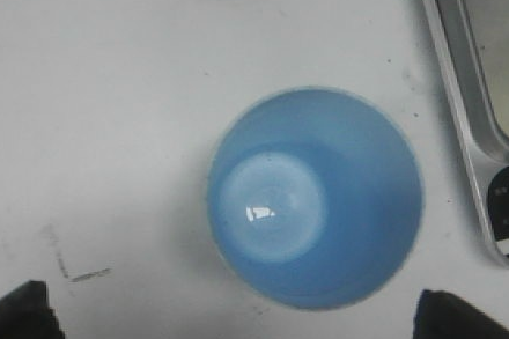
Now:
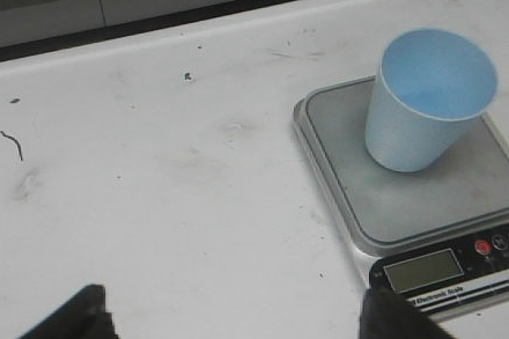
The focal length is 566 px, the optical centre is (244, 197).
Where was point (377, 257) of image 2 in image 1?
[506, 163]
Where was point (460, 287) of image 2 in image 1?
out of view
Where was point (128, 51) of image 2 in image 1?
out of view
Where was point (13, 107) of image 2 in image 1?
out of view
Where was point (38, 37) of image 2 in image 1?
out of view
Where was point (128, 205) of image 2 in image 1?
[117, 32]
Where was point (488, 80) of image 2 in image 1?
out of view
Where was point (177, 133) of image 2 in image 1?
out of view
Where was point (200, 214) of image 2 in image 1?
[233, 60]
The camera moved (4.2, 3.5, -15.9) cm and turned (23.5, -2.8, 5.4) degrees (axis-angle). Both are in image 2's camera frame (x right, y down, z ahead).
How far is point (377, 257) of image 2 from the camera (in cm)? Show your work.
Same point in image 1: (506, 163)
Lens distortion: small
With the camera's turn undone = (506, 163) rotated by (-23.5, 2.8, -5.4) degrees = (563, 377)
Parallax in x = 563 - 377 = 186 px
Pixels from centre = 563 - 244 = 319 px
Depth = (focal length * move right - pixels from centre * move ahead) / parallax = (566 * 4.2 - 319 * (-15.9)) / 186 = (2377.2 - (-5072.1)) / 186 = 7449.3 / 186 = 40.1 cm
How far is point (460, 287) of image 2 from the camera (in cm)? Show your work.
Same point in image 1: out of view, so can't triangulate
Depth by eye ~ 39.9 cm
